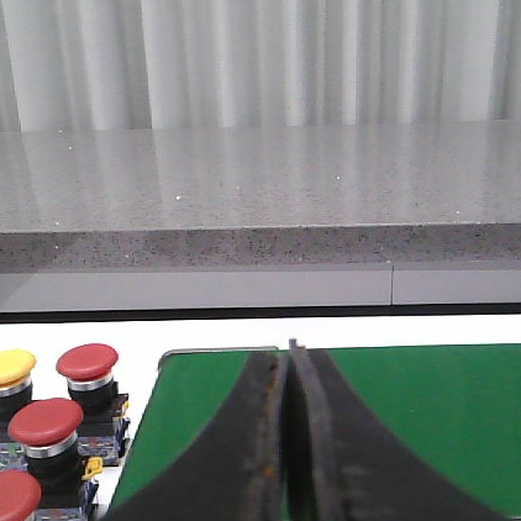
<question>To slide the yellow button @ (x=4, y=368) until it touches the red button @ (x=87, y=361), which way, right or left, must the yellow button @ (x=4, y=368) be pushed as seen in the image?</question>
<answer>right</answer>
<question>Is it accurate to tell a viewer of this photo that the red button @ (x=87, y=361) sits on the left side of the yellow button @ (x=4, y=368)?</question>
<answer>no</answer>
